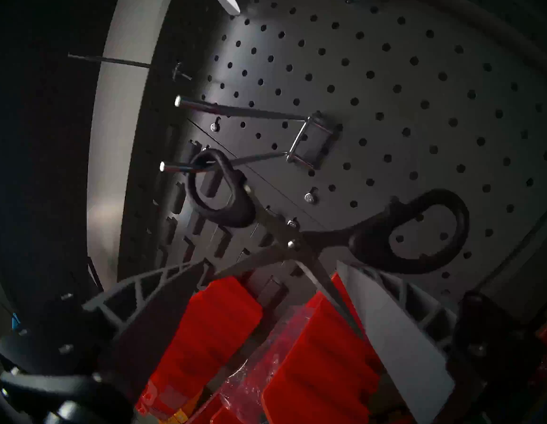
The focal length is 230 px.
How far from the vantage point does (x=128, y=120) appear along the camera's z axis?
58.4 centimetres

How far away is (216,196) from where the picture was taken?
308 mm

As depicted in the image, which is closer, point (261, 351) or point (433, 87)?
point (433, 87)

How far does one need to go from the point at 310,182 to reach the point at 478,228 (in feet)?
0.492

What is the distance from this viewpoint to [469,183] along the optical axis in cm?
15.8

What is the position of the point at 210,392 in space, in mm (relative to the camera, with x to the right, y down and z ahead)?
(-140, 407, 472)

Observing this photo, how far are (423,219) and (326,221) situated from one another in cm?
8.7

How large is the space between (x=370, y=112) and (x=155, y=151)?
1.070 feet

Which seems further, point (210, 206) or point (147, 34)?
point (147, 34)

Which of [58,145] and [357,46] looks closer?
[357,46]

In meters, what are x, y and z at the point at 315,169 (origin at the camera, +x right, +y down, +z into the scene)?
(0.041, -0.042, 0.224)

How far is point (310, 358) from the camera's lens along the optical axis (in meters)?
0.144

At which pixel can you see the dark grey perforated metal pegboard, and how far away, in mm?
(396, 99), 171 mm

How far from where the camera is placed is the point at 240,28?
0.746 ft

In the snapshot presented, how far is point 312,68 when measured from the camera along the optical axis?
200mm

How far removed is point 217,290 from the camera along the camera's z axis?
0.923 ft

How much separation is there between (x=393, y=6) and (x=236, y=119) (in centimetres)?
19.0

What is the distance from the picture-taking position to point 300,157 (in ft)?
0.738
